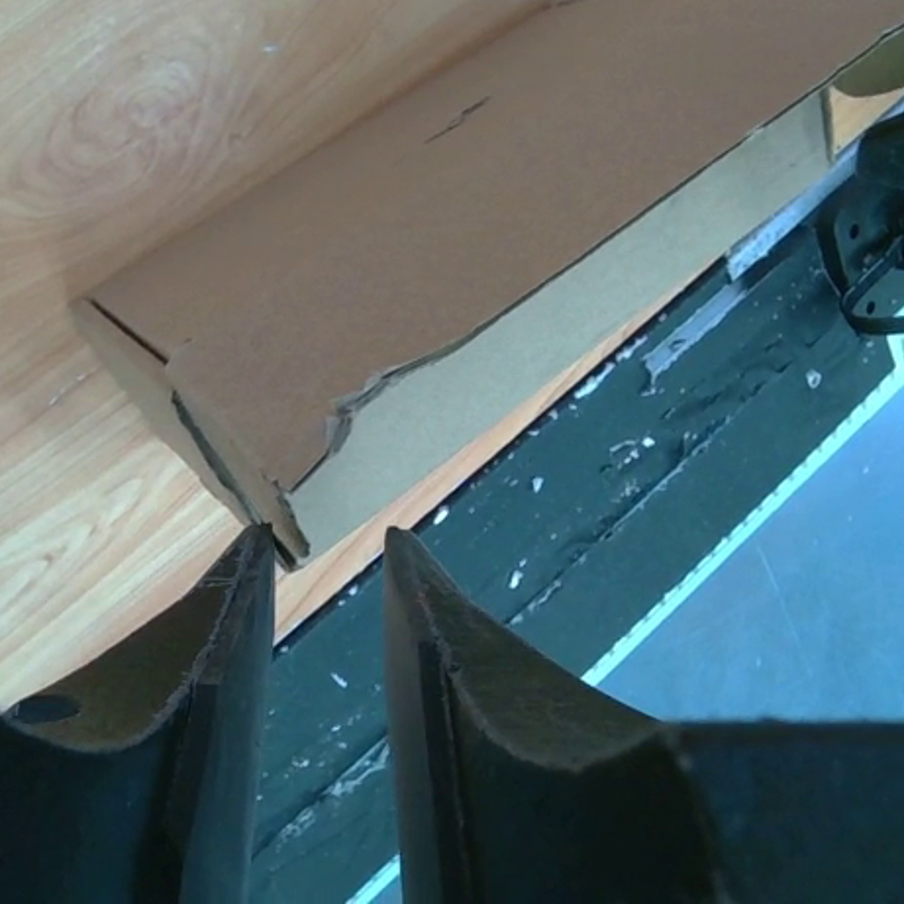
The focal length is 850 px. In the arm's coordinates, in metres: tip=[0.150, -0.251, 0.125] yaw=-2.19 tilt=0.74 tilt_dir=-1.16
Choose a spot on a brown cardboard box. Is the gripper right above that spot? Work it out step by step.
Brown cardboard box: at (346, 324)
Spot straight below the gripper: (158, 397)
Offset right in the image ≈ 0.009 m
Offset up in the image ≈ 0.036 m
Image right, in the arm's axes = (cos(yaw), sin(yaw)) = (cos(-2.19), sin(-2.19)) = (-0.580, -0.814)
Image up, in the arm's axes = (-sin(yaw), cos(yaw)) = (0.814, -0.580)
Move = offset right × image right + offset up × image up = 0.009 × (-0.580, -0.814) + 0.036 × (0.814, -0.580) = (0.024, -0.028) m
Target = tip + move = (0.150, -0.251) + (0.024, -0.028) = (0.174, -0.279) m
Length of the move = √(0.024² + (-0.028)²) = 0.037 m
Lined up (within 0.02 m)? 0.037 ≥ 0.02, so no
